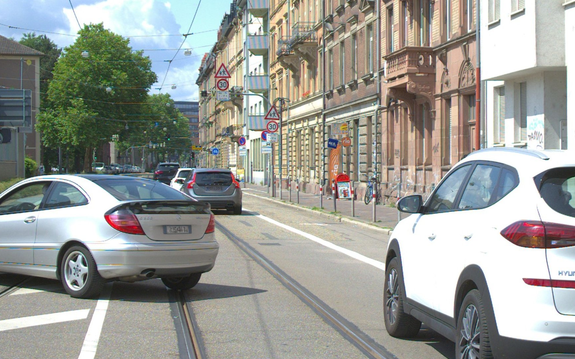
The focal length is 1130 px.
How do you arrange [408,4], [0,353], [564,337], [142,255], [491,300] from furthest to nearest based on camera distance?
[408,4] > [142,255] > [0,353] > [491,300] > [564,337]

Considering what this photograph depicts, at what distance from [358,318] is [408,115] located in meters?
27.6

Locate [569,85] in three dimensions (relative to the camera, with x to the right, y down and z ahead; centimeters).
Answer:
(605, -202, 2434)

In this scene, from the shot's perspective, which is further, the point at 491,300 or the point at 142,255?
the point at 142,255

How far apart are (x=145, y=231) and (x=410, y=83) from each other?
2311 cm

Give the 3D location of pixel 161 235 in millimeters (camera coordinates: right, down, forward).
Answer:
(-1369, 606, 12358)

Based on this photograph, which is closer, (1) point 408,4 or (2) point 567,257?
(2) point 567,257

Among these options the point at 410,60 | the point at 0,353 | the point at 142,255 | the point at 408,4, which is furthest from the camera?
the point at 408,4

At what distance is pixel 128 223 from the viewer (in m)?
12.4

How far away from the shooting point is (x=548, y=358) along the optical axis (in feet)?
21.2

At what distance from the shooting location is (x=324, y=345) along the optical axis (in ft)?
31.7

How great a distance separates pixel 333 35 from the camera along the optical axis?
53.4 m

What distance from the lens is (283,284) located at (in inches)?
568

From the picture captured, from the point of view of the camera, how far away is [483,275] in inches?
282

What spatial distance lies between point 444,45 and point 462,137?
3.45 meters

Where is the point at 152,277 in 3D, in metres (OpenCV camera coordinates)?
(-1.47, 1.06, 12.33)

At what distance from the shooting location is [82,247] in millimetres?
12929

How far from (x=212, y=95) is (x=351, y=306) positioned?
138 ft

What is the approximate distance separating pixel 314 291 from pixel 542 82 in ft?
42.4

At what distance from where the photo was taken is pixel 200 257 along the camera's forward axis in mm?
12659

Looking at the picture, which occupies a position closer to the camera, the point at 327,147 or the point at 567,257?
the point at 567,257

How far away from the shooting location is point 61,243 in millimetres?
12924

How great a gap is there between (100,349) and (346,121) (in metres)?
41.9
